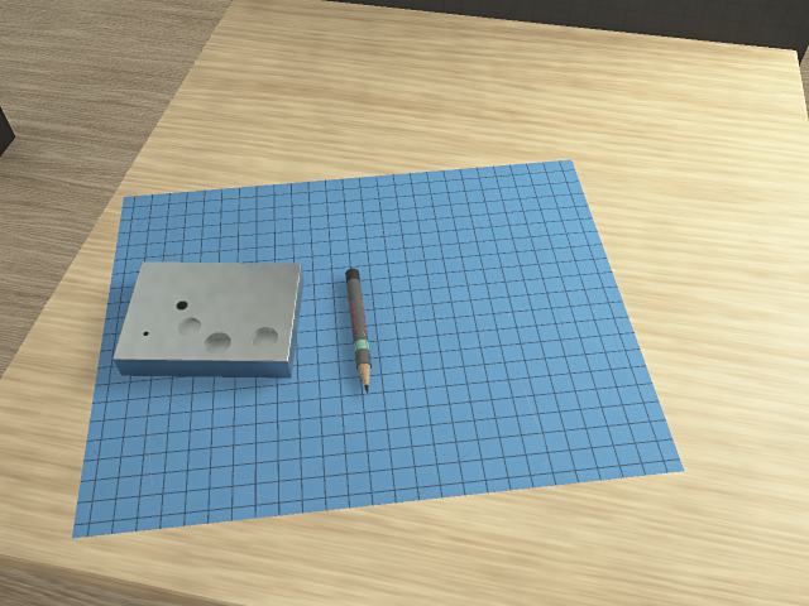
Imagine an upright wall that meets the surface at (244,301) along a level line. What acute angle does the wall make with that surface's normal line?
0°.
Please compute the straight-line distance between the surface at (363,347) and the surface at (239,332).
4in.
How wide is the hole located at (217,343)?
1in.
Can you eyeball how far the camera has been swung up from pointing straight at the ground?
38°.
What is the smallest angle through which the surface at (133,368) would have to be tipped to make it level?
90°.
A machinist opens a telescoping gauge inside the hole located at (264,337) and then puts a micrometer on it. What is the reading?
1in.
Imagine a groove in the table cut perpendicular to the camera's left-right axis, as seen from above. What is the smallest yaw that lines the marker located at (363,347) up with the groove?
7°.
